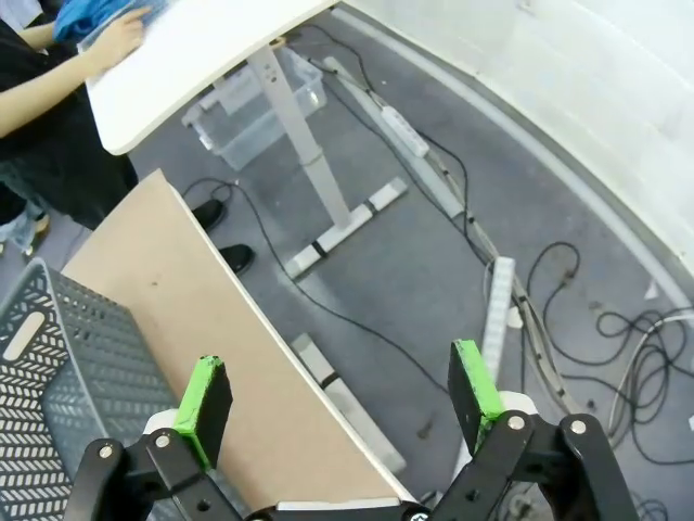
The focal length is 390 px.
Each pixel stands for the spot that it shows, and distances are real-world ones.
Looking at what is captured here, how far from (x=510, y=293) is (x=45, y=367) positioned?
1168 mm

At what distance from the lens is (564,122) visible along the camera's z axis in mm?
1113

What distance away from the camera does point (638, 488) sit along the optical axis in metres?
0.856

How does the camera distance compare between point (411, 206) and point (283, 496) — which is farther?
point (411, 206)

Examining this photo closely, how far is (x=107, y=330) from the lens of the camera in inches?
12.24

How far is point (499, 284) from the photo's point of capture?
1.160 metres

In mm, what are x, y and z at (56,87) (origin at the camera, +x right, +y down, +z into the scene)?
(-530, -334, 524)

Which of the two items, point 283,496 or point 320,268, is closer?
point 283,496

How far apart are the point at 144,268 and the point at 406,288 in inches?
37.93

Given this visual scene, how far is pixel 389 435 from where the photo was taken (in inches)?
44.79

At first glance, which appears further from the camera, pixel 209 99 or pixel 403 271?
pixel 209 99

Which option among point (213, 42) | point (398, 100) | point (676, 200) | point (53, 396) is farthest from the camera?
point (398, 100)

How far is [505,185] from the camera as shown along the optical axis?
1285 mm

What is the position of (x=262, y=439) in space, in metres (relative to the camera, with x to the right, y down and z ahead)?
(-0.072, 0.144, 0.313)

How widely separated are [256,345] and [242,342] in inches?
0.57

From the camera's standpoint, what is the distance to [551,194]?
1.238m

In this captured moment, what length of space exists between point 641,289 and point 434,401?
2.603 feet

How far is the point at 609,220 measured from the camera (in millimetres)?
1150

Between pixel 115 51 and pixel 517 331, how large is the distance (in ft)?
4.143

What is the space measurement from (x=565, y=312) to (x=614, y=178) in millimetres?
472

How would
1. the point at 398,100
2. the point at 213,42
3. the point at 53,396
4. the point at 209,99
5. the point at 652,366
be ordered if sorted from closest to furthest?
the point at 53,396
the point at 213,42
the point at 652,366
the point at 398,100
the point at 209,99

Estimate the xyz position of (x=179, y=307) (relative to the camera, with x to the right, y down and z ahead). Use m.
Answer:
(-0.168, 0.037, 0.372)

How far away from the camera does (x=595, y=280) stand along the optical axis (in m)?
1.113
